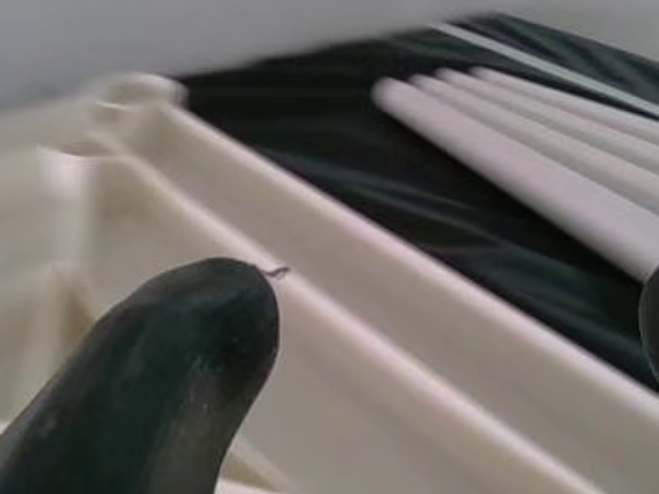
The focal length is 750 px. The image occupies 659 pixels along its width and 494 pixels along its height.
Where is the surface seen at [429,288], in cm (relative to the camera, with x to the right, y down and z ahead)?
(4.3, 1.8, 31.8)

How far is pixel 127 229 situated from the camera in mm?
382

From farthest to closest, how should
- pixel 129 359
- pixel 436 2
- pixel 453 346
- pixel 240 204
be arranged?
1. pixel 436 2
2. pixel 240 204
3. pixel 453 346
4. pixel 129 359

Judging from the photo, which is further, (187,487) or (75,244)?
(75,244)

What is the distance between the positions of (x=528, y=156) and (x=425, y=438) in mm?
227

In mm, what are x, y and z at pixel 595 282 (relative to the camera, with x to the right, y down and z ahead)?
(134, 18, 363)

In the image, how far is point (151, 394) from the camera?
68 millimetres

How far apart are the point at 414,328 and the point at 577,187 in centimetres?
15.3

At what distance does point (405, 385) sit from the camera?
0.275 meters

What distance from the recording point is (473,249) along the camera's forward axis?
0.391 meters

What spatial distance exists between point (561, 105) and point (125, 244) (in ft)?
0.980

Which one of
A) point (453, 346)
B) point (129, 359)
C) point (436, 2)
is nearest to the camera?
point (129, 359)

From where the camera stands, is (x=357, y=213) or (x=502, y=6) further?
(x=502, y=6)

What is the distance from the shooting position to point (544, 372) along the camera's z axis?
270mm

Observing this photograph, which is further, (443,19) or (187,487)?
(443,19)

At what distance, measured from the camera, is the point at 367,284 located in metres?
0.328

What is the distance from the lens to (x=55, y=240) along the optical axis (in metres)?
0.372

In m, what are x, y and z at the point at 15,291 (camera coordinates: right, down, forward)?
(-0.136, 0.020, 0.336)

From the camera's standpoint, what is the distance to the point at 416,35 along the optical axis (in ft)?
2.529

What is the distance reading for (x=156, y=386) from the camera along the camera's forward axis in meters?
0.069

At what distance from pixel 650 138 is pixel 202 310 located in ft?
1.372

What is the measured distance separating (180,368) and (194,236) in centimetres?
30.3
